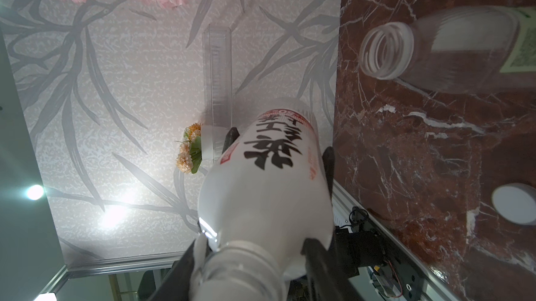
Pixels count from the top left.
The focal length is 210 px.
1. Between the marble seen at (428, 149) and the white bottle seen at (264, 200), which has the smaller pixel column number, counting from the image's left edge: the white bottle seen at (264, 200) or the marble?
The white bottle.
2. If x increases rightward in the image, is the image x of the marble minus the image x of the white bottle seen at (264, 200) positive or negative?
Positive.
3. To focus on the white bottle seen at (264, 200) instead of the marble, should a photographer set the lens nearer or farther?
Nearer.
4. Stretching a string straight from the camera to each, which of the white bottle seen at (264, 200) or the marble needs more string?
The marble.
